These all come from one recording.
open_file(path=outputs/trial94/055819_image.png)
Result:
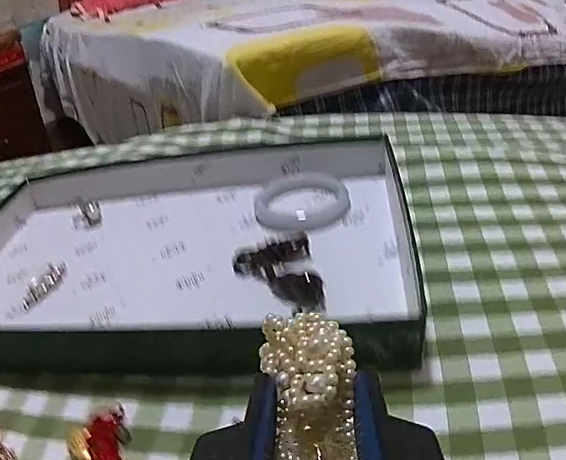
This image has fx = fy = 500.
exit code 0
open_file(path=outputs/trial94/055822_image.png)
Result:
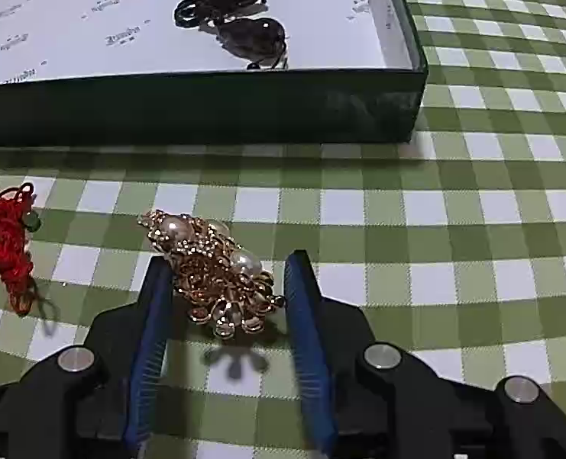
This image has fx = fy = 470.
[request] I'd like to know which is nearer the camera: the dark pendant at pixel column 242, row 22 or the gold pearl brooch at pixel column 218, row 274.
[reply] gold pearl brooch
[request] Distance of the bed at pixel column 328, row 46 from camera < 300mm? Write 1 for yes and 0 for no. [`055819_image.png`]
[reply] 0
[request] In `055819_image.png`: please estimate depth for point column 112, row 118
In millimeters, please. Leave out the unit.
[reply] 1196
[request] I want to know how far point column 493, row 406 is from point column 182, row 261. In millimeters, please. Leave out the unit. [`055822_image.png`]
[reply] 90
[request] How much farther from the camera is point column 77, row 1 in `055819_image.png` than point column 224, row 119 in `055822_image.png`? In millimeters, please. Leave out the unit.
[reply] 2005
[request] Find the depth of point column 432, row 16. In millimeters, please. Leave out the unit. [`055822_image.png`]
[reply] 220
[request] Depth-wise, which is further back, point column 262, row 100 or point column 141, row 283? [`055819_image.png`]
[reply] point column 262, row 100
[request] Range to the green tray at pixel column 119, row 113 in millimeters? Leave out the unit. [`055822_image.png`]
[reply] 158
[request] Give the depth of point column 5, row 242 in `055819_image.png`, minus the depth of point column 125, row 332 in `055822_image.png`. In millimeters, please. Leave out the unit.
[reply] 305
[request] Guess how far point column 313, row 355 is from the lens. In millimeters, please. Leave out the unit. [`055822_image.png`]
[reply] 86
